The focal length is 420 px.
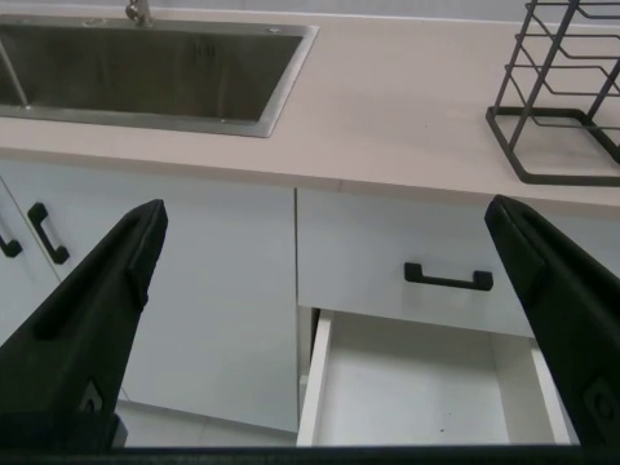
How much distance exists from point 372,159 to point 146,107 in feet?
2.028

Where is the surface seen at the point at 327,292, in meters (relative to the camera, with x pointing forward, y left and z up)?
(0.560, -0.022, -0.080)

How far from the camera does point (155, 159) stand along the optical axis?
0.444 meters

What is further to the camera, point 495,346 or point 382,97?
point 495,346

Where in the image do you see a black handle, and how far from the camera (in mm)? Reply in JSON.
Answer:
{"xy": [447, 282], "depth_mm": 488}

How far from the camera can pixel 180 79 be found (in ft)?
2.738

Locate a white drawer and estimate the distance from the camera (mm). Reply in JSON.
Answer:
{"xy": [430, 386], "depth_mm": 681}

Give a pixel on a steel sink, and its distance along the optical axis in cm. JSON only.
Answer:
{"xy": [109, 65], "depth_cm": 83.6}

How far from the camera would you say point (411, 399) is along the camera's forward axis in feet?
2.182

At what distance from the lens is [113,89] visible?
34.11 inches

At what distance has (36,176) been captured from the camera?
1.651 feet

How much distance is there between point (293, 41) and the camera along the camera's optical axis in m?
0.759

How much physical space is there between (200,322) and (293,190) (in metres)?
0.303

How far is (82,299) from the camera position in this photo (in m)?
0.089

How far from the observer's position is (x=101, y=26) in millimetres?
803

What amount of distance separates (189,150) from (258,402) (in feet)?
1.705

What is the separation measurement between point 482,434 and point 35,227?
688 mm

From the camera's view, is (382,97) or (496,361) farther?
(496,361)

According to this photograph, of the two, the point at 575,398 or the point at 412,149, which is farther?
the point at 412,149

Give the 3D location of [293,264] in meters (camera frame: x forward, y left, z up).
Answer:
(0.533, 0.021, -0.040)

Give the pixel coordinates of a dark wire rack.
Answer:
[571,89]
